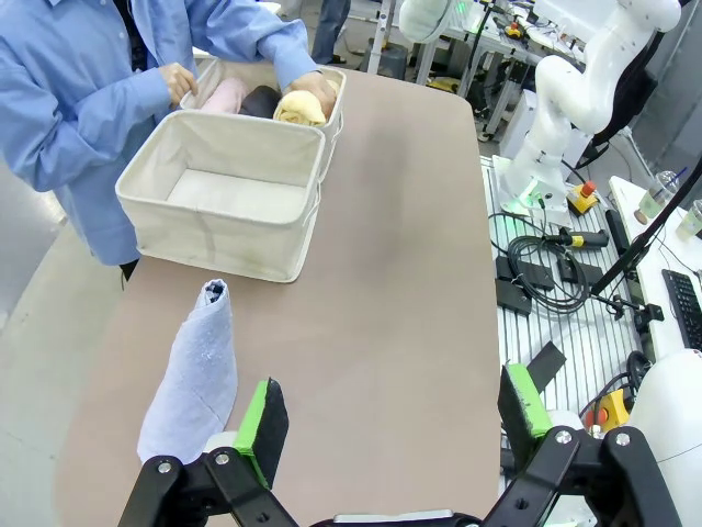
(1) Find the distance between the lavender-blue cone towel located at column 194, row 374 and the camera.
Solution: Roughly 15.9 in.
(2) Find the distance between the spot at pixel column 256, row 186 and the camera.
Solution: Roughly 27.9 in.
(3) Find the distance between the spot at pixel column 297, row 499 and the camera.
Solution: Roughly 16.9 in.
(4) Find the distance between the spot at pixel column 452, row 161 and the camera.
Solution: Roughly 33.7 in.
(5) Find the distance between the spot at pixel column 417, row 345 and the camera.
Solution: Roughly 22.8 in.
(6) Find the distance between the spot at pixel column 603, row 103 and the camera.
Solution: Roughly 27.7 in.
